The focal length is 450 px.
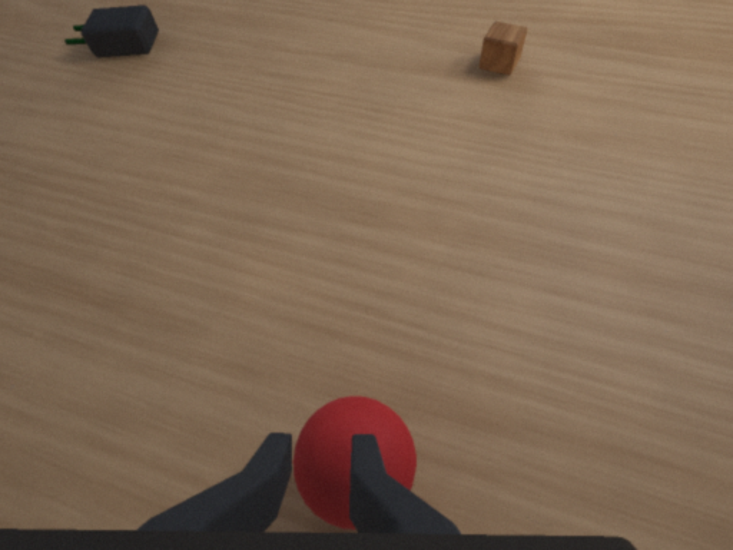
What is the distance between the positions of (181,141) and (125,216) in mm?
65

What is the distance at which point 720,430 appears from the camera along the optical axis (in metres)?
0.175

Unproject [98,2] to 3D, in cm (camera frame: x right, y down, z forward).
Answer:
(-23.6, -23.9, 39.3)

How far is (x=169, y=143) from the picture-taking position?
285 millimetres

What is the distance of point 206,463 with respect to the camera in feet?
0.588

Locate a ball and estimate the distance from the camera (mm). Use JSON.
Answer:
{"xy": [332, 453], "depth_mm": 138}

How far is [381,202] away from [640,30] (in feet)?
0.809

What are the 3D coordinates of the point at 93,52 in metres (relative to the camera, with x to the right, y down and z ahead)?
(-0.205, -0.168, 0.337)

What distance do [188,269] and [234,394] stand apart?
0.074 m

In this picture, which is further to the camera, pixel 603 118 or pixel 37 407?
pixel 603 118

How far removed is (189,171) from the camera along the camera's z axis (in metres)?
0.271

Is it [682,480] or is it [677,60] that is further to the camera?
[677,60]

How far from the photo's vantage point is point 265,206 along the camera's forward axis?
9.91 inches

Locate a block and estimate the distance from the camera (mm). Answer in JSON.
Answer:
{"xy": [503, 47], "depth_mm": 291}

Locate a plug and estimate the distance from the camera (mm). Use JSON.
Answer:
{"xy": [118, 32], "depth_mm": 326}

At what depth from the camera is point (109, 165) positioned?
0.278 m

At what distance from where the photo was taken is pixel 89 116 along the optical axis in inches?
12.02

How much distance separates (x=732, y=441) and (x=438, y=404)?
0.112 metres

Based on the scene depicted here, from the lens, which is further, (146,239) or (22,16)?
(22,16)

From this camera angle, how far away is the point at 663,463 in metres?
0.170
